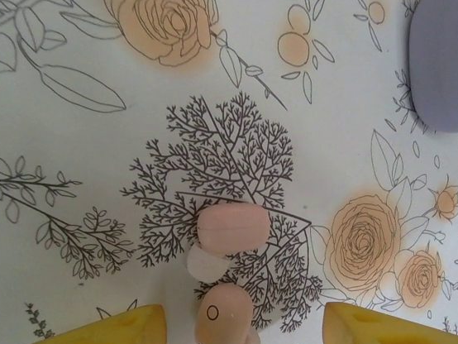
What's the move from fingertips to the lilac case @ x=456, y=33, per gripper axis? Give it in cm. Use a full sentence. My fingers reach the lilac case @ x=456, y=33 once I move 7.3cm to the right, 7.6cm up and 5.3cm forward.
how far left right up down to get on the pale pink glossy plastic earbud @ x=225, y=335
Give it in cm. Use a full sentence. To line the gripper up with the pale pink glossy plastic earbud @ x=225, y=335, it should move 0.6cm to the left and 0.2cm down.
Give me the depth of the pale pink glossy plastic earbud @ x=225, y=335. Give it in cm. Use a full sentence. Along the camera's viewing axis, the pale pink glossy plastic earbud @ x=225, y=335 is 9.1cm out.
